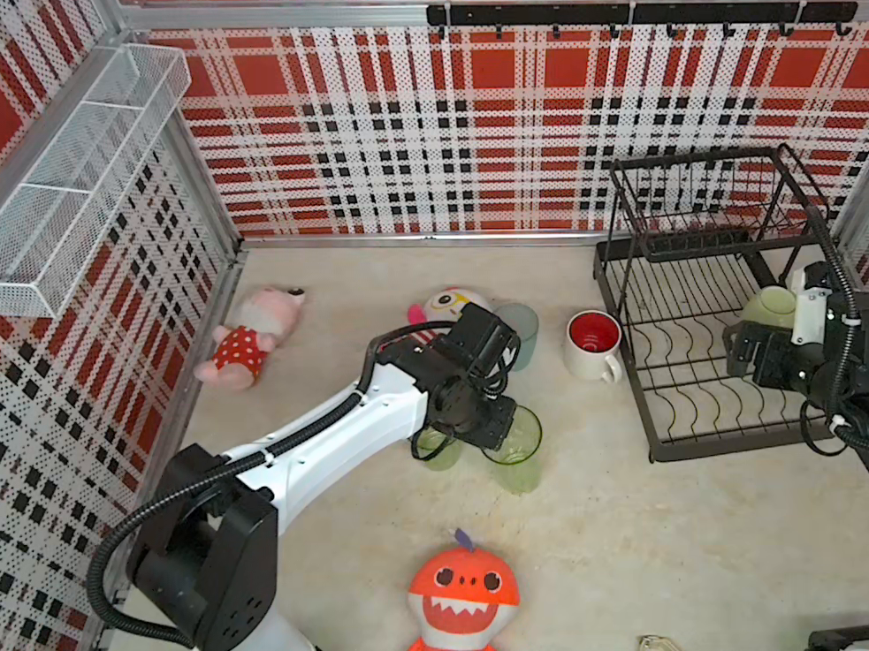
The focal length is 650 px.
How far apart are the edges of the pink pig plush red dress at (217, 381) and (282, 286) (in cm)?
18.4
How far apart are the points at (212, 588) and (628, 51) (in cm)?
89.2
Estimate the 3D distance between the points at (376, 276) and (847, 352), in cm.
83.0
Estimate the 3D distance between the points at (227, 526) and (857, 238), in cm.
118.5
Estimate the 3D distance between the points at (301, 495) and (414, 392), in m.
0.136
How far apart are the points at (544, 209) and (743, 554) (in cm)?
70.3
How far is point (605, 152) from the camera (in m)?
1.155
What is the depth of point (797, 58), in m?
0.996
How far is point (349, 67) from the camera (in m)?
1.002
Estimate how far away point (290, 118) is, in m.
1.076
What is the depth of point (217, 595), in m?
0.437
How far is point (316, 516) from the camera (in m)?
0.896
